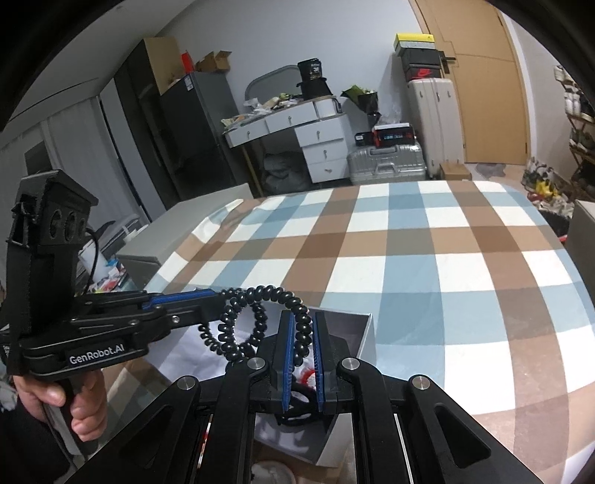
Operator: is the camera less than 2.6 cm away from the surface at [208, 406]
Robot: no
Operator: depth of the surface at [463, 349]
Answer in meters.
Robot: 0.146 m, roughly.
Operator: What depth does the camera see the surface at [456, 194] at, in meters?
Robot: 0.340 m.
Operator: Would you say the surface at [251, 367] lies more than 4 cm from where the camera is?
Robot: yes
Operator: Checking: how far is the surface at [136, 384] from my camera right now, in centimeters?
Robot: About 20.4 cm.
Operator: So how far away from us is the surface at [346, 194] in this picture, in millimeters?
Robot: Roughly 465 mm from the viewpoint.
